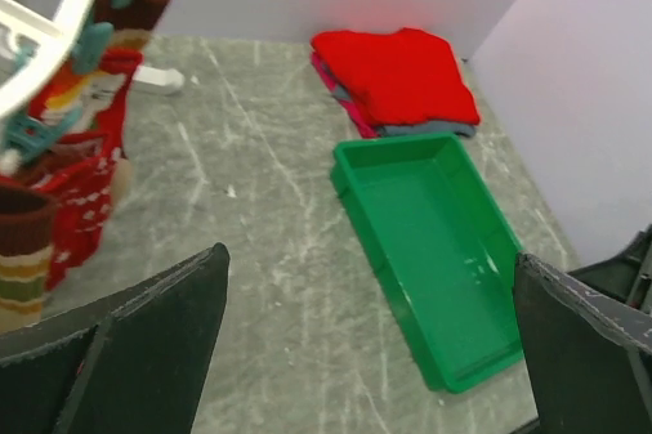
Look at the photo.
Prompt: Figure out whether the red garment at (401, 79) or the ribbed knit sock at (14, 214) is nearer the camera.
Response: The ribbed knit sock is nearer the lens.

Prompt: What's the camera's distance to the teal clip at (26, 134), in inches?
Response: I'd say 9.9 inches.

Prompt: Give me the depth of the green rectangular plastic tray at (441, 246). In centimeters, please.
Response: It's about 79.2 centimeters away.

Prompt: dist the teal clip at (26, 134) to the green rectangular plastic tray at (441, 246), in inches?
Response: Estimated: 24.0 inches.

